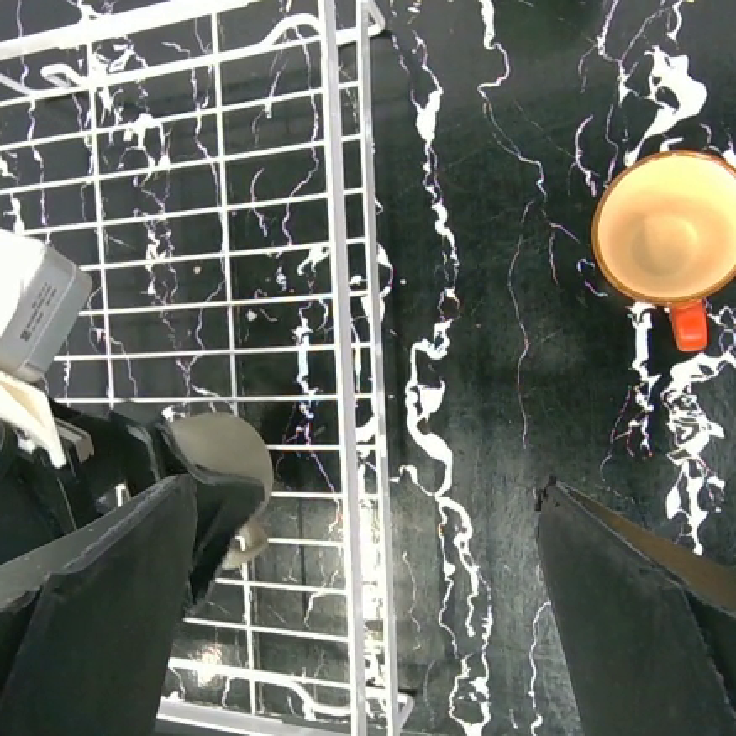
Input: How far must the arm move sideways so the gripper is aligned with the dish rack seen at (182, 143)? A rough figure will do.
Output: left by 116 mm
Input: How far must the arm move sideways so the gripper is aligned with the orange-red cup? A rough figure will do.
Output: right by 133 mm
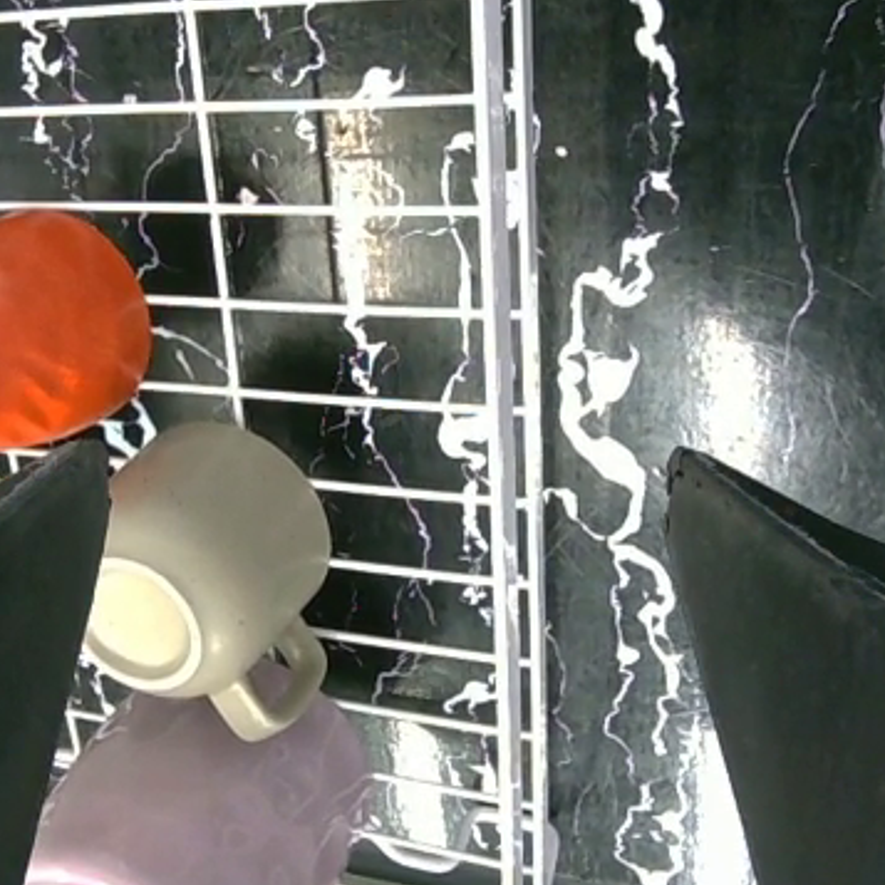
Input: How far must the arm move sideways so the gripper is aligned with the taupe mug? A rough figure will do.
Output: left by 41 mm
